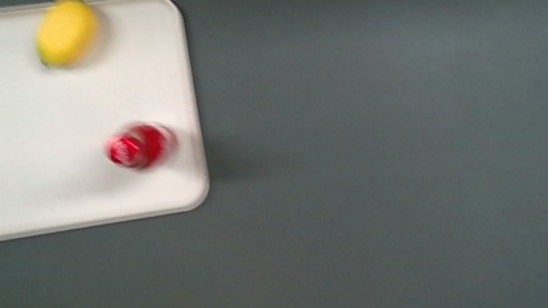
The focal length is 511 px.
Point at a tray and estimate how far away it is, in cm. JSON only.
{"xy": [7, 166], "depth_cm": 61.0}
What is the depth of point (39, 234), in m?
0.620
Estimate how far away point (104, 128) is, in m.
0.623
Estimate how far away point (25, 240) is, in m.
0.619
